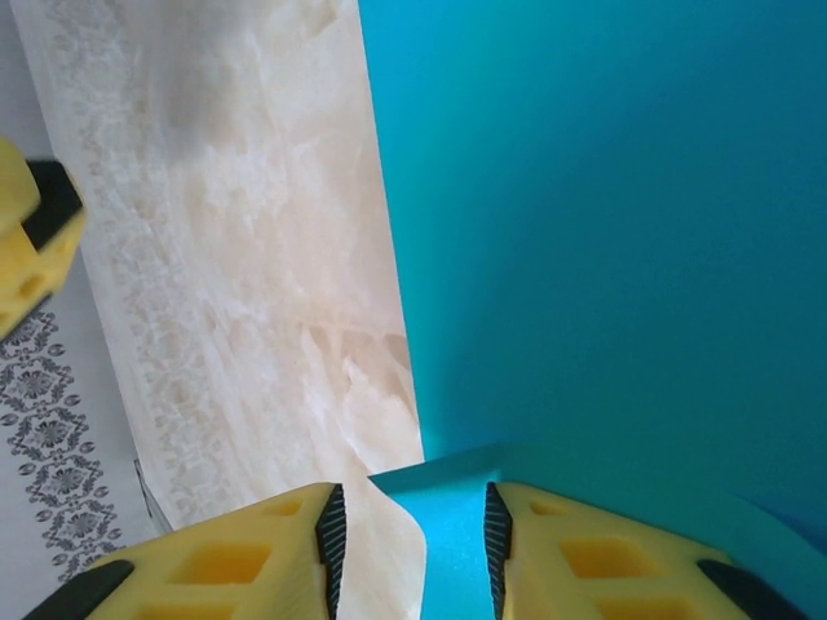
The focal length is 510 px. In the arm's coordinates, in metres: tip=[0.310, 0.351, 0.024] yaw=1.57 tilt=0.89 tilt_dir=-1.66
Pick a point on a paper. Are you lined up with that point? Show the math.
Paper: at (452, 543)
Where the gripper would land if lowered vertically: (429, 499)
Gap right in the picture ≈ 0.001 m
Gap up in the picture ≈ -0.014 m
Picture right, in the arm's axes = (cos(yaw), sin(yaw)) = (cos(1.57), sin(1.57)) = (0.001, 1.000)
Picture up, in the arm's axes = (-sin(yaw), cos(yaw)) = (-1.000, 0.001)
Move = gap right × picture right + gap up × picture up = 0.001 × (0.001, 1.000) + (-0.014) × (-1.000, 0.001) = (0.014, 0.001) m
New position = tip + move = (0.310, 0.351) + (0.014, 0.001) = (0.324, 0.352) m
Distance to move = √(0.014² + 0.001²) = 0.014 m
Lined up (within 0.02 m)? 0.014 < 0.02, so yes
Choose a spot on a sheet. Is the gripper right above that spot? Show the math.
Sheet: at (607, 220)
Where the gripper would land if lowered vertically: (429, 499)
Gap right in the picture ≈ 0.022 m
Gap up in the picture ≈ 0.054 m
Picture right, in the arm's axes = (cos(yaw), sin(yaw)) = (cos(1.57), sin(1.57)) = (0.001, 1.000)
Picture up, in the arm's axes = (-sin(yaw), cos(yaw)) = (-1.000, 0.001)
Move = gap right × picture right + gap up × picture up = 0.022 × (0.001, 1.000) + 0.054 × (-1.000, 0.001) = (-0.054, 0.022) m
New position = tip + move = (0.310, 0.351) + (-0.054, 0.022) = (0.256, 0.373) m
Distance to move = √((-0.054)² + 0.022²) = 0.058 m
Lined up (within 0.02 m)? 0.058 ≥ 0.02, so no
